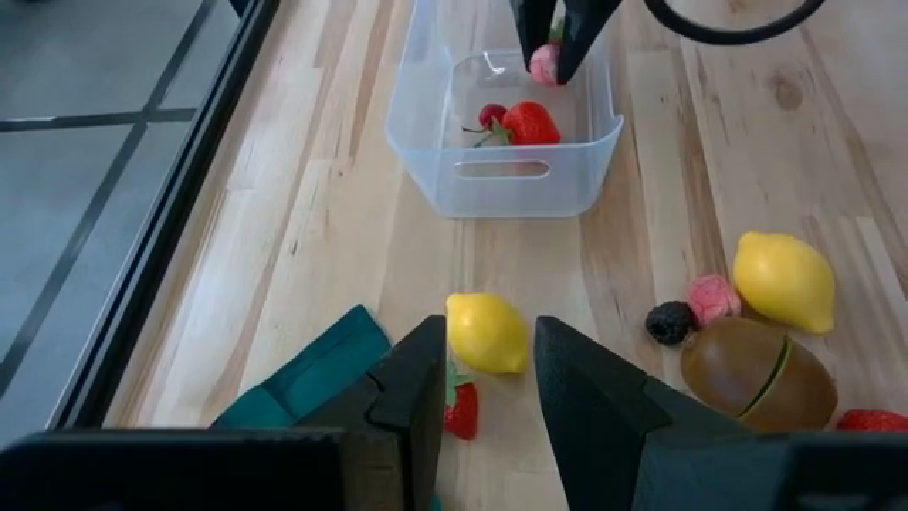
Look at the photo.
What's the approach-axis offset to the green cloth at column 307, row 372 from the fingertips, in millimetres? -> Counting only the direction the gripper points, the green cloth at column 307, row 372 is ahead of the jaw tips by 158 millimetres.
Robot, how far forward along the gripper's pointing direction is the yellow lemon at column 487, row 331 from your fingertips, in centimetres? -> Counting only the direction the gripper points, the yellow lemon at column 487, row 331 is ahead of the jaw tips by 13.4 centimetres.
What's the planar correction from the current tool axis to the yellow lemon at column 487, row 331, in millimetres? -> The sideways and vertical offset from the gripper's axis to the yellow lemon at column 487, row 331 is 6 millimetres to the right and 72 millimetres down.
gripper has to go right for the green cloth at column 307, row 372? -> Nope.
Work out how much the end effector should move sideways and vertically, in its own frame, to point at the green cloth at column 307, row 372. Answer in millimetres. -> To line the gripper up with the green cloth at column 307, row 372 in its own frame, it should move 109 millimetres to the left and 115 millimetres down.
